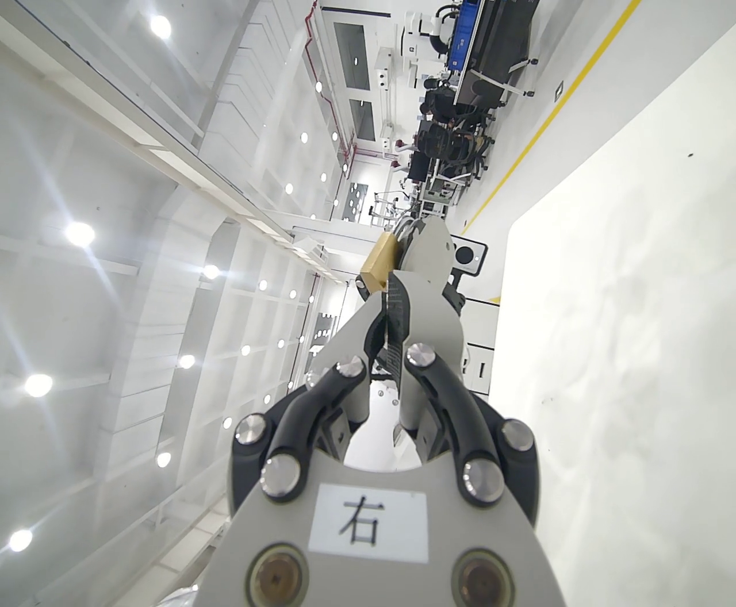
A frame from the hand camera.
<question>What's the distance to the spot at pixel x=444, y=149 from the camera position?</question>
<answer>Approx. 195 inches</answer>
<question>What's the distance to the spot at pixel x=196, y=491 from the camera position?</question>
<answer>Approx. 209 inches</answer>
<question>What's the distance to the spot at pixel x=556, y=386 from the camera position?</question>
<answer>Approx. 15 inches</answer>
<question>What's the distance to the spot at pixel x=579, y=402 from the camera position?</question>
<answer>Approx. 13 inches</answer>
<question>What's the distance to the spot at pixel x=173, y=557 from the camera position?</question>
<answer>Approx. 173 inches</answer>
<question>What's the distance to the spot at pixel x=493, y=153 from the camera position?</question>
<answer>Approx. 165 inches</answer>
